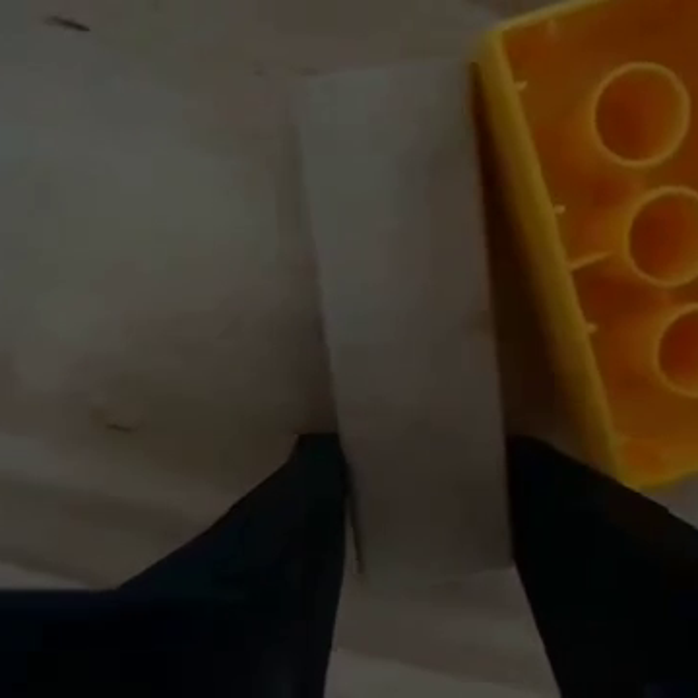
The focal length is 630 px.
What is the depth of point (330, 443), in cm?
9.8
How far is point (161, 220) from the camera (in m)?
0.103
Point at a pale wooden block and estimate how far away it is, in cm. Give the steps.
Position in the image: (388, 132)
Edges: (380, 71), (431, 578)
Apparent size = √((431 − 380)² + (578 − 71)²) = 510 px
True size ≈ 7.5 cm
Distance = focal length × true size ÷ apparent size = 630 × 7.5 ÷ 510 = 9.3 cm
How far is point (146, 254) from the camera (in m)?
0.104
